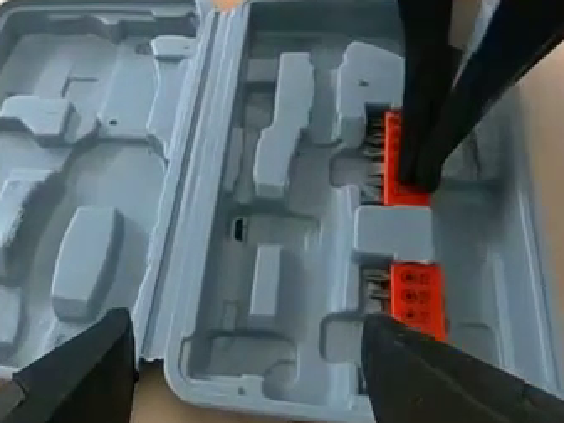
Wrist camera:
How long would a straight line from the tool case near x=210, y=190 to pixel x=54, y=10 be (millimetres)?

Approximately 146mm.

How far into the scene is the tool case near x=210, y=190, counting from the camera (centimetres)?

Approximately 22cm.

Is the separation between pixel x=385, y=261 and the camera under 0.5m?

Yes.

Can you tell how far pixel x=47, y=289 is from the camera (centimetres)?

Approximately 20cm.

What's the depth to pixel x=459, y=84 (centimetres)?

Approximately 21cm.

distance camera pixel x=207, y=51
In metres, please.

Approximately 0.26m.

